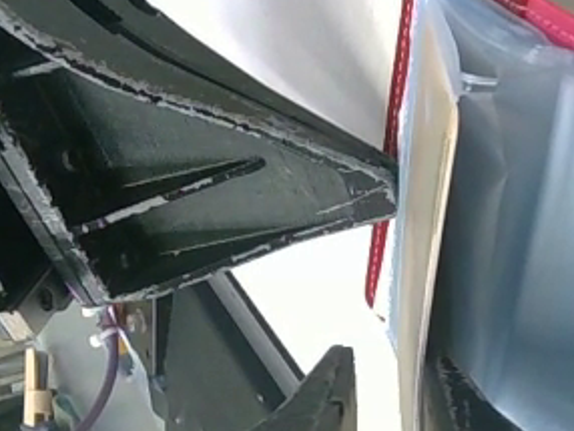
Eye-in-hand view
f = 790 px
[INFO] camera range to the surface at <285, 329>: 11.6 in
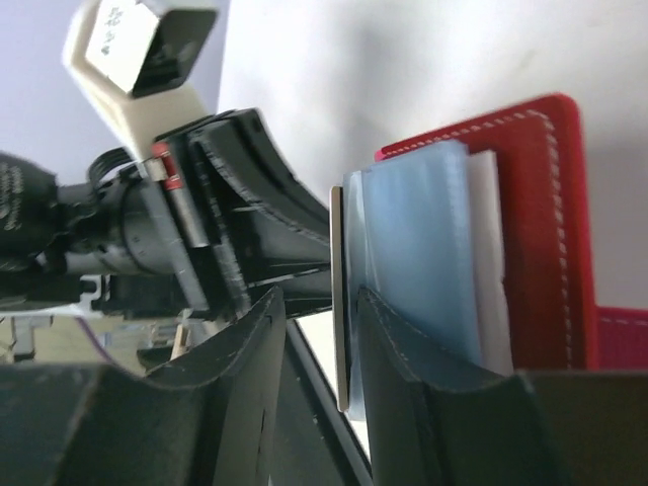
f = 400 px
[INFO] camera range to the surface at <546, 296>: 3.9 in
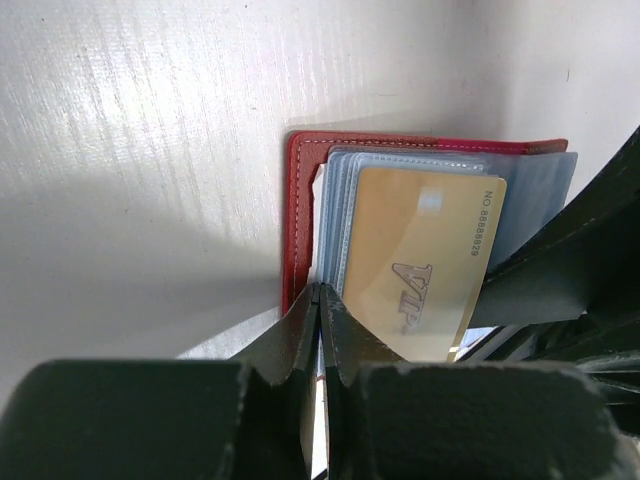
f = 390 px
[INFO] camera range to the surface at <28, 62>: 3.1 in
